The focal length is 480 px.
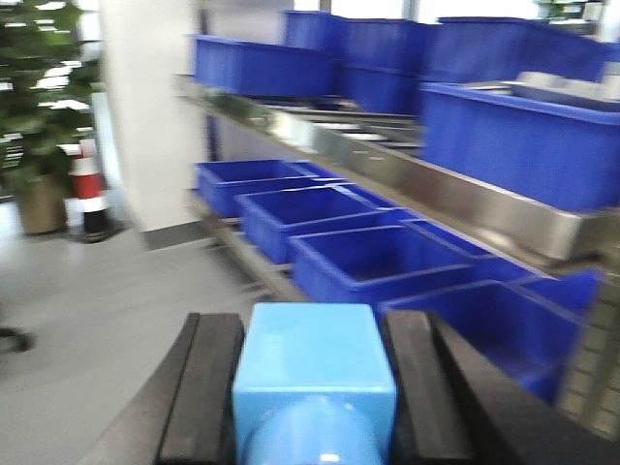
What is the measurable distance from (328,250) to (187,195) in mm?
969

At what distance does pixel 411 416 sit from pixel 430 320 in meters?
0.031

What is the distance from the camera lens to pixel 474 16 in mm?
1254

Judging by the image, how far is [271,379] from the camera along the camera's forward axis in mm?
92

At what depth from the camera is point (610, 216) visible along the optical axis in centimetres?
73.2

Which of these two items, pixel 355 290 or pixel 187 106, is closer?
pixel 355 290

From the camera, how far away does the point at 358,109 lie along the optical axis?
1.780m

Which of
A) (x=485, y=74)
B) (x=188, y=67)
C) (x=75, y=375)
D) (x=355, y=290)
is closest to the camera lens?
(x=355, y=290)

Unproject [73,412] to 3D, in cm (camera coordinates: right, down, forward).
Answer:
(-75.3, 62.7, 154.2)

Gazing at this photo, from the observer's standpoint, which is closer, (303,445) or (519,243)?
(303,445)

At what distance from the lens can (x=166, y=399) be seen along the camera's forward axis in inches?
3.38

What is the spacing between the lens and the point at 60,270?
7.789ft

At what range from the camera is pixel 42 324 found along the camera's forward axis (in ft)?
6.484

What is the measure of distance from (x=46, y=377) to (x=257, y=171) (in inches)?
48.25

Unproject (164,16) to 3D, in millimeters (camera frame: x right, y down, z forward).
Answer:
(-627, -861, 2092)

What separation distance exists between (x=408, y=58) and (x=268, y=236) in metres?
0.785

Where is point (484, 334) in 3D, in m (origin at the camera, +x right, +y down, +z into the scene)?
(0.461, 0.313, 1.268)

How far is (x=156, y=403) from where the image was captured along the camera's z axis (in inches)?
3.34

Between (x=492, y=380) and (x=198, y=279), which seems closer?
(x=492, y=380)

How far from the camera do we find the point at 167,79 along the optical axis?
215.0 centimetres

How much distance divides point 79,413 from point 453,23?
5.459 ft

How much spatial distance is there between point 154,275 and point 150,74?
929mm

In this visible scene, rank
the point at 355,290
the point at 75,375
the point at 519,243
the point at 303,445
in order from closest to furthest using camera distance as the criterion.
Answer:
the point at 303,445
the point at 519,243
the point at 355,290
the point at 75,375
